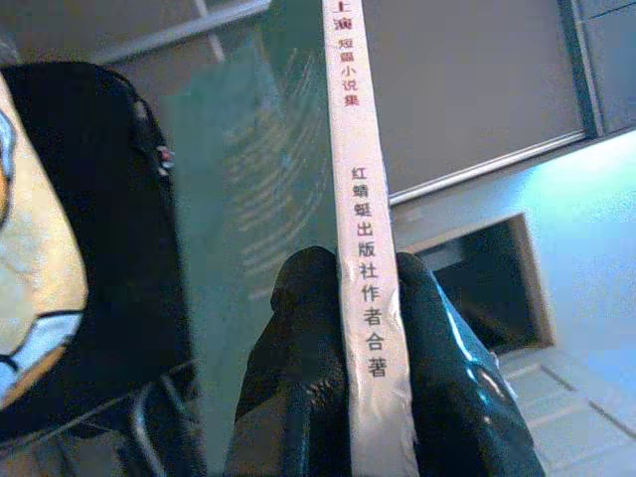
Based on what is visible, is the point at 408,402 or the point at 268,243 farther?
the point at 268,243

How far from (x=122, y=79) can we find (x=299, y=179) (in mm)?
861

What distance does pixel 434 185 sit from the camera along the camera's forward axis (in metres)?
1.103

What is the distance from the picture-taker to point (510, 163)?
1.126m

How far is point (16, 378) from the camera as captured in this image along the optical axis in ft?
1.230

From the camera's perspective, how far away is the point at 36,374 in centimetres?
42.0

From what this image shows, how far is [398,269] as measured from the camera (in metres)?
0.076

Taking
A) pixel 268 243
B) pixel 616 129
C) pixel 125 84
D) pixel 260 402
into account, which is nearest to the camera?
pixel 260 402

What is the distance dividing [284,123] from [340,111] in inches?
3.15

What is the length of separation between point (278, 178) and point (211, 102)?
0.071 m

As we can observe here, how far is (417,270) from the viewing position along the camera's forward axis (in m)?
0.077

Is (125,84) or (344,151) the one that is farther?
(125,84)

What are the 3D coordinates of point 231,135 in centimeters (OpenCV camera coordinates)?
(-4.1, -4.7, 18.2)

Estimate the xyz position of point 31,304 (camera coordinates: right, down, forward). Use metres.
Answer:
(-0.277, 0.062, 0.383)

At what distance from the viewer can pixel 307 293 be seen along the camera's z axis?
7.2 cm

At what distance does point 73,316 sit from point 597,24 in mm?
1331

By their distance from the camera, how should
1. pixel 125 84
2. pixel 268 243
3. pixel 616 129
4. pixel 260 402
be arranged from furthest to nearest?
pixel 616 129, pixel 125 84, pixel 268 243, pixel 260 402

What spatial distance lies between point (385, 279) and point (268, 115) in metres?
0.118

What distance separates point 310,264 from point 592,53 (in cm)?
132.2

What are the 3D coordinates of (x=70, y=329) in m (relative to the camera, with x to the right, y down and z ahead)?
(-0.292, 0.105, 0.468)

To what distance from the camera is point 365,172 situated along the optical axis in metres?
0.075

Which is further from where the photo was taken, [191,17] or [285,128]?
[191,17]

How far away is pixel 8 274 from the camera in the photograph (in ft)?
1.175
